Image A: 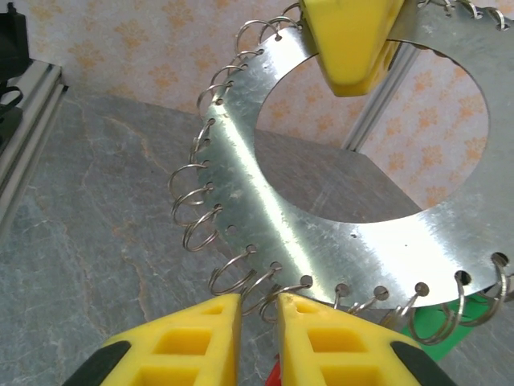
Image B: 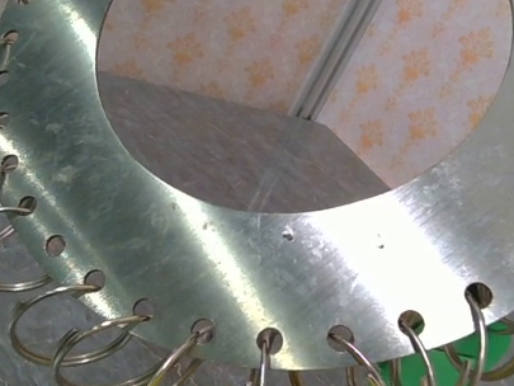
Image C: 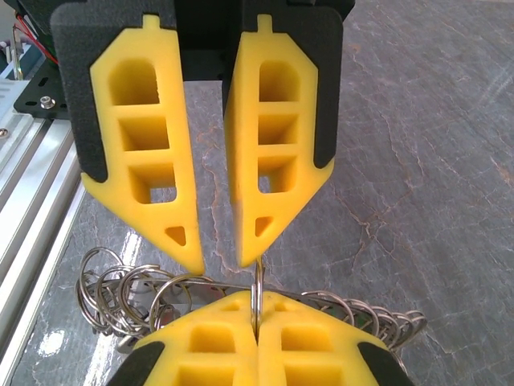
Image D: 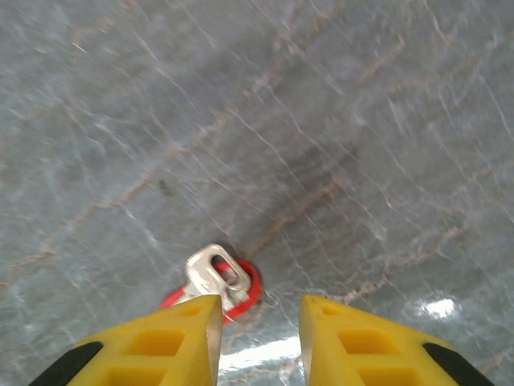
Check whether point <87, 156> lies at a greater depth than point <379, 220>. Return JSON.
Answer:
{"value": true}
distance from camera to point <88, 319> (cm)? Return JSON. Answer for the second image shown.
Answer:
{"value_cm": 30.2}
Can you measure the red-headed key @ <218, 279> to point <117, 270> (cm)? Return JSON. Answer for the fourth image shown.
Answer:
{"value_cm": 4.8}
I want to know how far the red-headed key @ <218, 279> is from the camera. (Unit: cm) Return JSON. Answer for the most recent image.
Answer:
{"value_cm": 12.6}
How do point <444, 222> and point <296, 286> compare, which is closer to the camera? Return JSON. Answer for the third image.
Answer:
{"value": "point <296, 286>"}
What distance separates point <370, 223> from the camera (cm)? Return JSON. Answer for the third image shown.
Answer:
{"value_cm": 26.9}
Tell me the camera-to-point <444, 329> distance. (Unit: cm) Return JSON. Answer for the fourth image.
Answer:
{"value_cm": 11.4}
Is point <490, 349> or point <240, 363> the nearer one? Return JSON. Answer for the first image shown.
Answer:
{"value": "point <240, 363>"}
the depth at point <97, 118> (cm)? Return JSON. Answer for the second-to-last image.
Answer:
{"value_cm": 7.2}
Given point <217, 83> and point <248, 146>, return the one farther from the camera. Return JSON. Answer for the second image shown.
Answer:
{"value": "point <217, 83>"}
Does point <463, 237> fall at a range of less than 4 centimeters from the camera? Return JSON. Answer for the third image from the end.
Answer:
{"value": false}
